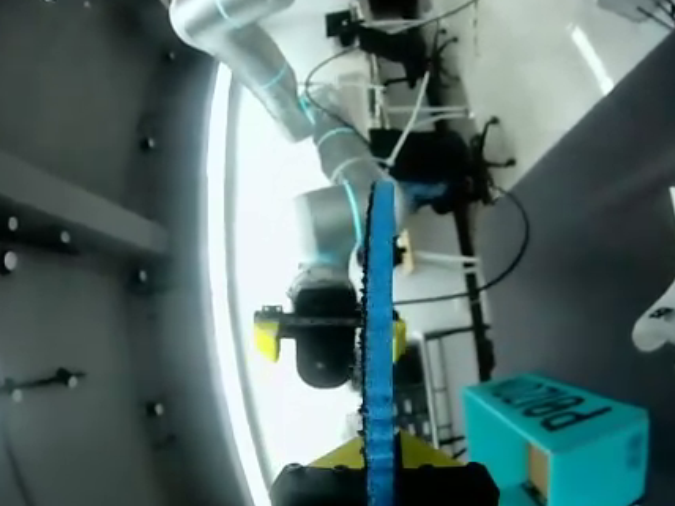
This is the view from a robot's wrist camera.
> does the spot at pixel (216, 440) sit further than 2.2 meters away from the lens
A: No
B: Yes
B
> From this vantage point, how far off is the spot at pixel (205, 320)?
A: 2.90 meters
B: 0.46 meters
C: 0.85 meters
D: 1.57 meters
A
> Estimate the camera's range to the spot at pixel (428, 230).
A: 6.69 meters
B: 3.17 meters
B
